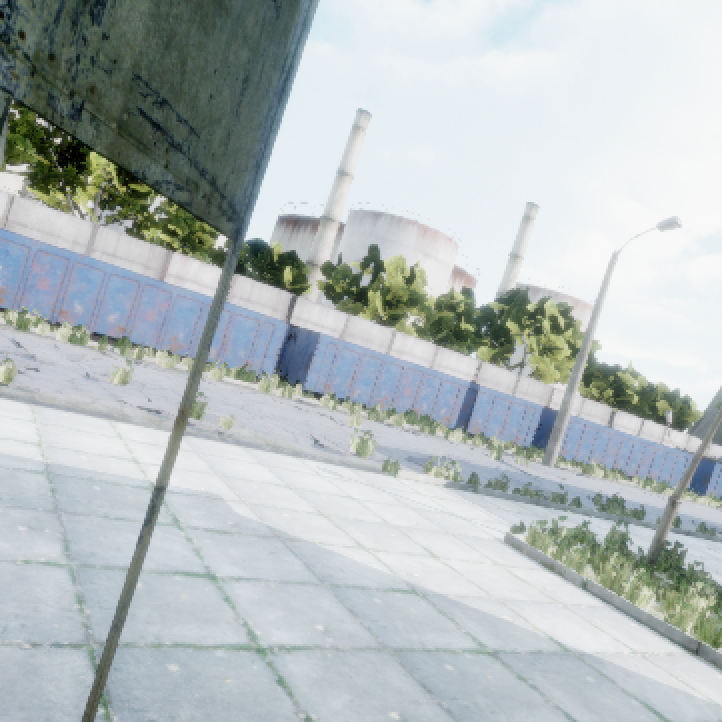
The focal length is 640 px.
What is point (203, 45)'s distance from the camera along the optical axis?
1886 mm

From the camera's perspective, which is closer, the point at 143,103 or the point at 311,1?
the point at 143,103

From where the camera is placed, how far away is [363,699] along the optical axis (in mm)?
3738

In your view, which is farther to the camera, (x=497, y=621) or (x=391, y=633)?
(x=497, y=621)

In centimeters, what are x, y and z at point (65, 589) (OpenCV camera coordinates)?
(-182, 142, 399)

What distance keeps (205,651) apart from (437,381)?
72.4ft

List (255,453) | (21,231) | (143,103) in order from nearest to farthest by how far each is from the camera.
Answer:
(143,103), (255,453), (21,231)

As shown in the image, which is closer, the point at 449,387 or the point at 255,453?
the point at 255,453

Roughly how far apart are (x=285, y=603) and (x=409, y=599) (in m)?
1.36

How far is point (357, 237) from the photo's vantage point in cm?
6926

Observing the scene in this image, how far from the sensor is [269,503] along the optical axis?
24.2 ft

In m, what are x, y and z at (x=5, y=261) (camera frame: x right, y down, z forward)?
(-9.60, -2.67, 17.68)

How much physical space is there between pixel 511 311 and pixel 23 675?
41.6 metres

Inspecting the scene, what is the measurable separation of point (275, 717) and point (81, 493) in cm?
330

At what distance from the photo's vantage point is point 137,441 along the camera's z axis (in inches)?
331

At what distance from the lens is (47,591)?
3901 mm

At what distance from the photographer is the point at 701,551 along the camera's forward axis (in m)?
14.6

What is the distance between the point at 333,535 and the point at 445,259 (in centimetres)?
6488

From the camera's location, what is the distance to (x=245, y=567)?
522 centimetres

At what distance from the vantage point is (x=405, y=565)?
6.59 meters

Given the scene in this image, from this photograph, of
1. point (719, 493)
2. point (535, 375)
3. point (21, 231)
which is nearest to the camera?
point (21, 231)

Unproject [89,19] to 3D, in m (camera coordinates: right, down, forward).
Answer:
(-0.59, -0.74, 1.42)

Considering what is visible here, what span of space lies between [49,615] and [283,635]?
1431mm
